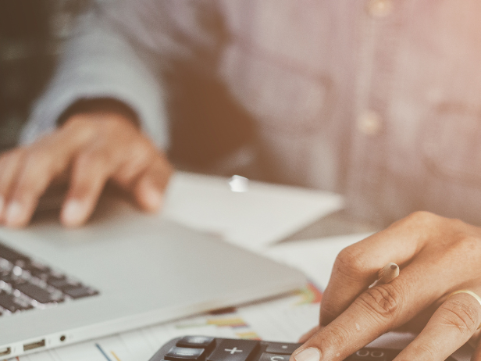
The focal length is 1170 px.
### Please report the distance between the lens and the plus key at <232, 352>. (in cm) No need to be exact. Leave out the unit.
59

### Please report the distance between the lens and the paper sheet at <244, 208>. (in cm) No need to be exact. Leave out the unit.
87

### Please report the distance between the lens and the spot at pixel <112, 27>. (in cm) No need to be exact. Leave out the unit.
108

### Please report the distance between the lens and the spot at pixel <313, 76>. (in cm) No need to be exact. Leave out the unit.
104

### Please report the distance between the lens and the spot at pixel <378, 97>. (in cm) No need to be exact. Leave out the unit.
101

### Please report the distance between the lens and the spot at pixel <365, 71>. (in cm) No need to be exact. Leave out the unit.
100

